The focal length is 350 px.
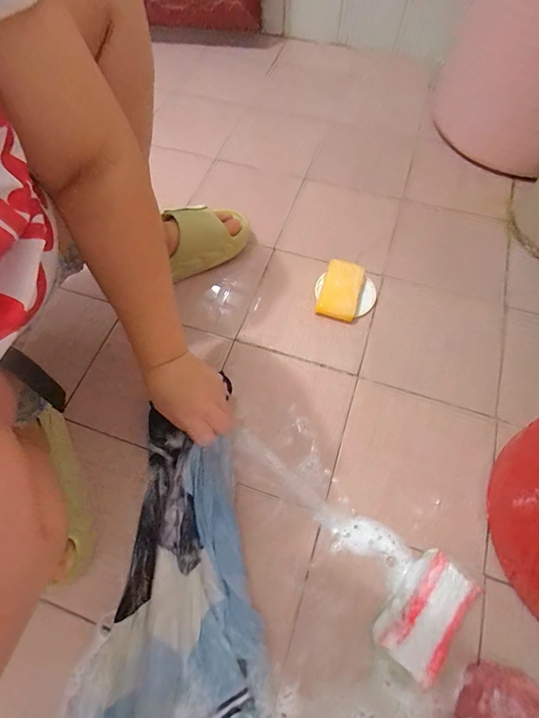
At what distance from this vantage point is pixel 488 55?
76.8 centimetres

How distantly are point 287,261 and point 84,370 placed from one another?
38.3 centimetres

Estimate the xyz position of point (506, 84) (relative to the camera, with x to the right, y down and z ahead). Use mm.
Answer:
(559, -647, 820)

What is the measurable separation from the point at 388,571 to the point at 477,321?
41.5 cm

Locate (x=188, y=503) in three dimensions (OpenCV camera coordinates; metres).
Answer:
(-0.100, 0.177, 0.426)

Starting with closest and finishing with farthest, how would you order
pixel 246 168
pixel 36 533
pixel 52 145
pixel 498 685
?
pixel 36 533 < pixel 52 145 < pixel 498 685 < pixel 246 168

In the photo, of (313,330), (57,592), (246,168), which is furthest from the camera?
(246,168)

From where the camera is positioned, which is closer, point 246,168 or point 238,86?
point 246,168

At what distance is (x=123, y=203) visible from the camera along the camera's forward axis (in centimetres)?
28.7

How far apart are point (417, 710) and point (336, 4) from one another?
1.278 m

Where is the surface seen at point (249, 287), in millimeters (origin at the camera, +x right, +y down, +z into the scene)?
(-36, -127, 612)

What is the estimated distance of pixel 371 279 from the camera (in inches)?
24.07

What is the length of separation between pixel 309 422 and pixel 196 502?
7.39 inches

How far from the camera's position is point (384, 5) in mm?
771

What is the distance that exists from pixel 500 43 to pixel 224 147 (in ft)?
1.972

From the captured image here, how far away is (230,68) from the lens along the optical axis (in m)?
0.862

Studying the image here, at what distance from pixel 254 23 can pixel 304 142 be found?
335mm

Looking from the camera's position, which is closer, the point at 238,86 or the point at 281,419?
the point at 281,419

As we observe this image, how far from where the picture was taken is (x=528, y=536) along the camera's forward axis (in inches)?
16.34

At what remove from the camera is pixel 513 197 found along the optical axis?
0.656 meters

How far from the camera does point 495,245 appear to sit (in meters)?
0.636

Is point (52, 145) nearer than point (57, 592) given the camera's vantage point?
Yes

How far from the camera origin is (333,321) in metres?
0.573
